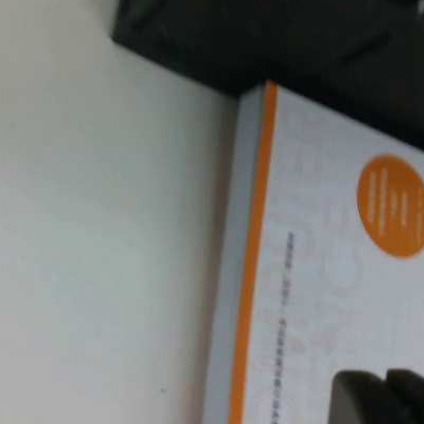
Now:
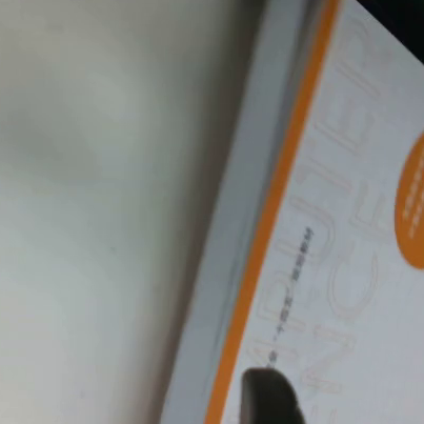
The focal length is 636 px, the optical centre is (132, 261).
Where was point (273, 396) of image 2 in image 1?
on the gripper
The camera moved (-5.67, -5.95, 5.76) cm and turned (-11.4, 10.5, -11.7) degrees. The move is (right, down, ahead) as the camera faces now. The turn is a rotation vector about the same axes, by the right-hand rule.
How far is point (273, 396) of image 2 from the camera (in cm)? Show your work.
In image 1: it moves with the camera, so can't triangulate
Estimated depth ≈ 10.0 cm
